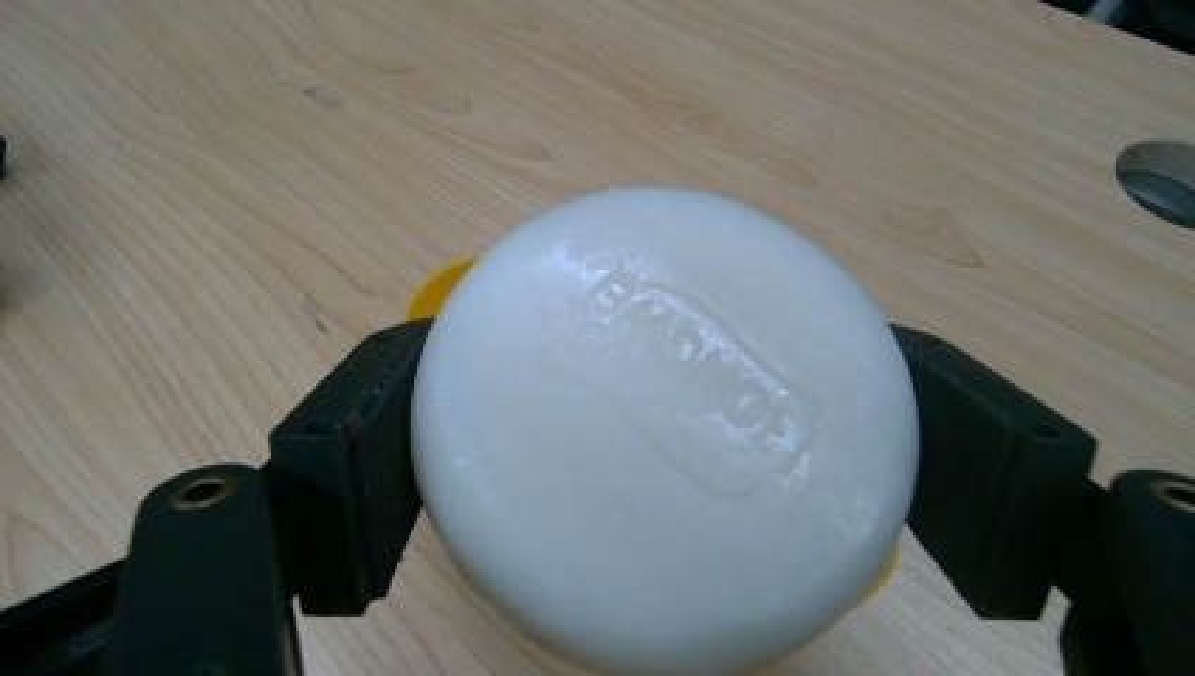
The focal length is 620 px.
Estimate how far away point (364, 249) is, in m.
0.241
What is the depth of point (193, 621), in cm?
4.9
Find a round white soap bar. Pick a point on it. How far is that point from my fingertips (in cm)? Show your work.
Where the fingertips would meet: pixel (644, 373), depth ~ 11.2 cm
Round white soap bar: pixel (666, 412), depth ~ 7.1 cm
Ahead = object depth - fingertip depth = 7.1 - 11.2 = -4.1 cm
Right of the fingertips ~ -0.1 cm
Down from the fingertips ~ 0.2 cm
Total distance = sqrt(ahead**2 + right**2 + down**2) = sqrt((-4.1)**2 + (-0.1)**2 + 0.2**2) = 4.1 cm
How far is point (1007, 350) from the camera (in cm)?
20.9
